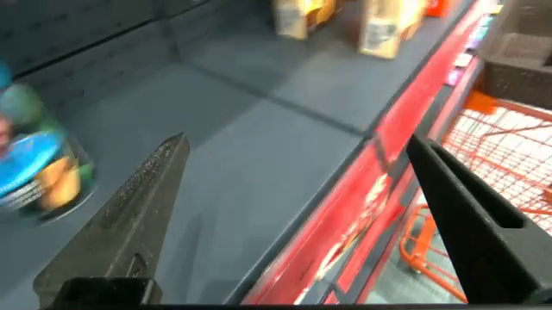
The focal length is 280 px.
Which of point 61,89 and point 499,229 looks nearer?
point 499,229

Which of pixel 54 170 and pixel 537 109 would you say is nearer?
pixel 54 170

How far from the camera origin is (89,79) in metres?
0.309

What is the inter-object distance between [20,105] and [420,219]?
1.191m

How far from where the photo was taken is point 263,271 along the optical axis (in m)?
0.192

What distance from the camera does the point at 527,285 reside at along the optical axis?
65 millimetres

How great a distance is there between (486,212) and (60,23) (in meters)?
0.366

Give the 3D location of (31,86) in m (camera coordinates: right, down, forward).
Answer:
(-0.242, -0.069, 0.275)

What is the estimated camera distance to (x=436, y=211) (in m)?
0.101

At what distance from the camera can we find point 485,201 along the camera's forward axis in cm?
8.8

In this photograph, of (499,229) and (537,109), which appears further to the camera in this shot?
(537,109)

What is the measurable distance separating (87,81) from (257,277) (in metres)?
0.283

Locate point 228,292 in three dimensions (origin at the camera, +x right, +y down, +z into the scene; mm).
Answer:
(-31, 90, 185)

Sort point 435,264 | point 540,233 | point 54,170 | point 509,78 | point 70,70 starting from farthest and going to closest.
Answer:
point 435,264, point 509,78, point 70,70, point 54,170, point 540,233

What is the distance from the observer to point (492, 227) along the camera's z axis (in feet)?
0.252

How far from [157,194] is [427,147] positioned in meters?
0.101

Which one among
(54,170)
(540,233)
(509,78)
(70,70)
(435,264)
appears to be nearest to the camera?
(540,233)

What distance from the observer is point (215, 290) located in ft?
0.609

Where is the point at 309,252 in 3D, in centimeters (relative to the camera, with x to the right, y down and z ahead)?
(2.6, 7.4, 21.7)

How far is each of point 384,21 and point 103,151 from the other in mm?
356

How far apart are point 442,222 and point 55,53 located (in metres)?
0.359

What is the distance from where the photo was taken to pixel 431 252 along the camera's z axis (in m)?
1.028

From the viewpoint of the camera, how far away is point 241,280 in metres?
0.188
